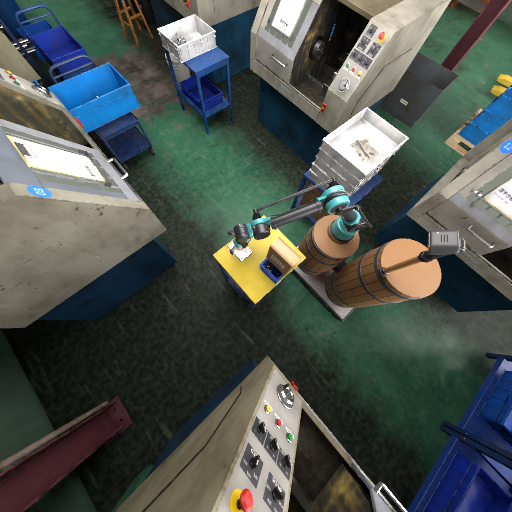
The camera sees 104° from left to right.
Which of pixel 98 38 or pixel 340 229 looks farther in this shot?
pixel 98 38

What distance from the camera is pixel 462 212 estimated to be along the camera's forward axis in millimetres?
1393

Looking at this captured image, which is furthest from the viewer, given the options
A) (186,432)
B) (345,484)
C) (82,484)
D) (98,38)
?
(98,38)

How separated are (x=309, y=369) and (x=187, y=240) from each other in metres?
1.808

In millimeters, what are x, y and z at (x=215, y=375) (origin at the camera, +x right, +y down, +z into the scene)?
(-371, 1095, 1827)

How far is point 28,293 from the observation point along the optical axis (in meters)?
1.082

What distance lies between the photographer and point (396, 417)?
5.910ft

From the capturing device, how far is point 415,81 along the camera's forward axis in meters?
2.593

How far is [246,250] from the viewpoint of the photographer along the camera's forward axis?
4.289 ft

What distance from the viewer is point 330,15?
1.737m

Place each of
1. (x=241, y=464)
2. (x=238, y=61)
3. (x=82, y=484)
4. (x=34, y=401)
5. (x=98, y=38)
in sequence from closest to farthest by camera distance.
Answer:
(x=241, y=464)
(x=82, y=484)
(x=34, y=401)
(x=238, y=61)
(x=98, y=38)

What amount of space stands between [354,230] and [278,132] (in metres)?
1.994

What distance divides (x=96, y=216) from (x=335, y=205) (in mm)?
1192

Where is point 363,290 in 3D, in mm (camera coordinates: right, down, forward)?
(735, 236, 1362)

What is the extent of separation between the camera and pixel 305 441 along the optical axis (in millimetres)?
1138

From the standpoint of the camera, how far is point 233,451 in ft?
1.952

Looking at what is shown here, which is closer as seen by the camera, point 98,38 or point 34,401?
point 34,401

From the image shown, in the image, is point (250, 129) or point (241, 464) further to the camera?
point (250, 129)

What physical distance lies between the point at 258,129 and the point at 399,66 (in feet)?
5.244

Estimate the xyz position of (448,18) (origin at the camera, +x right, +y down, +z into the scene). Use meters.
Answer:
(3.831, -4.727, 3.966)

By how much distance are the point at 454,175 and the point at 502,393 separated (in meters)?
1.939

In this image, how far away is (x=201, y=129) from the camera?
8.948ft

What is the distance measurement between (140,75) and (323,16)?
8.951ft
